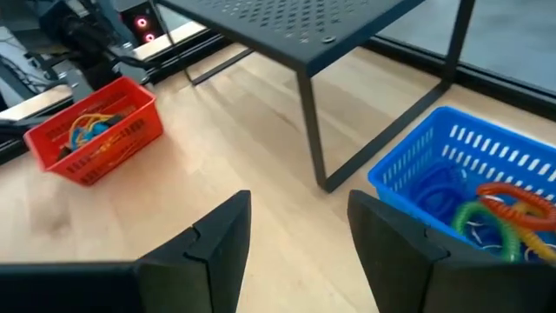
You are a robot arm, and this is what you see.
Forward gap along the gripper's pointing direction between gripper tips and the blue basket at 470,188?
The blue basket at 470,188: 130 millimeters.

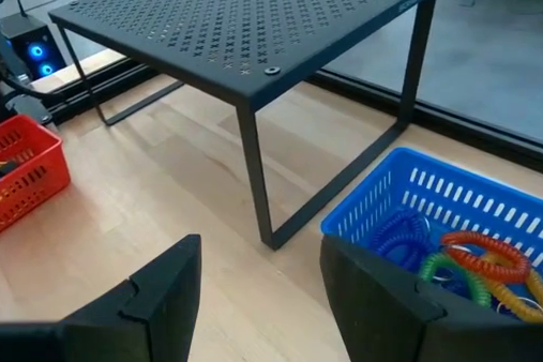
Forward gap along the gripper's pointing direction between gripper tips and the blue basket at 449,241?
The blue basket at 449,241: 125 millimeters.

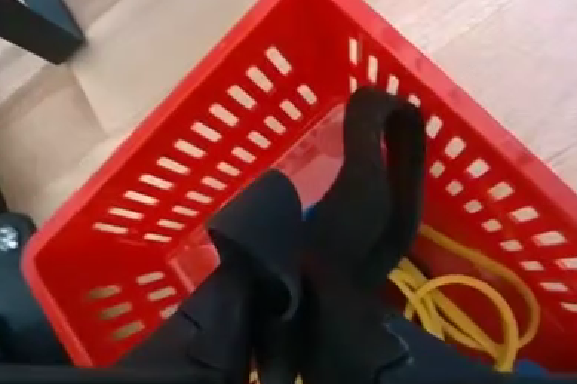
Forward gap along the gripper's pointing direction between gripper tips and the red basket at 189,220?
The red basket at 189,220: 60 millimeters.

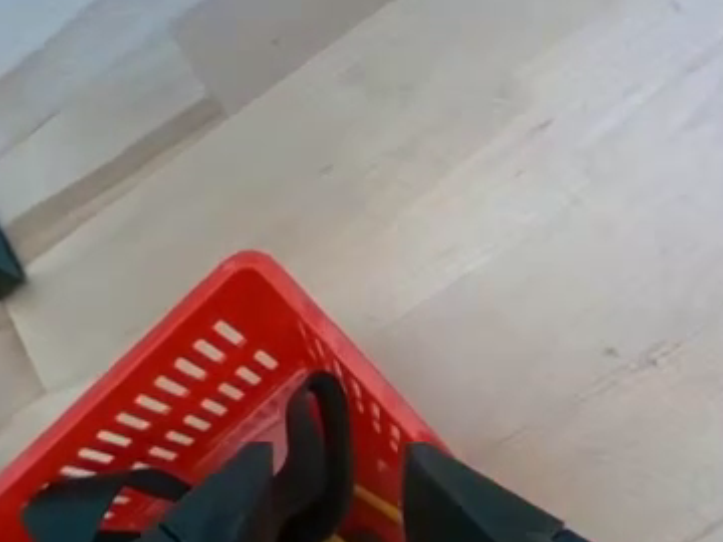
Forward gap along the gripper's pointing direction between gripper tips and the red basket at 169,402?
The red basket at 169,402: 67 millimeters.

